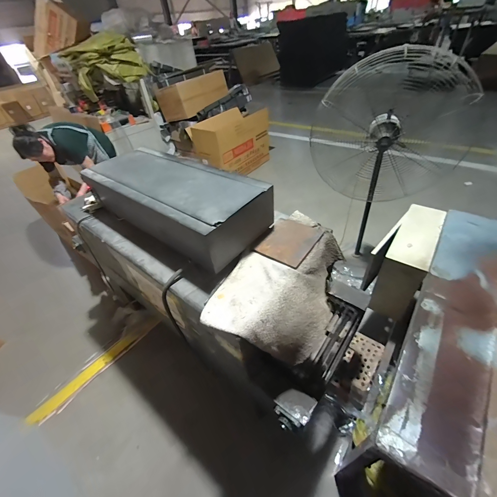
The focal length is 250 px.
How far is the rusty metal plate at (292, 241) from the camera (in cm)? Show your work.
Endpoints: (253, 251), (323, 233)
Actual size ≈ 25.3 cm
Size in pixels = √((323 − 253)² + (251 − 233)²) = 72 px
Depth = focal length × actual size / size in pixels = 250 × 25.3 / 72 = 87.8 cm
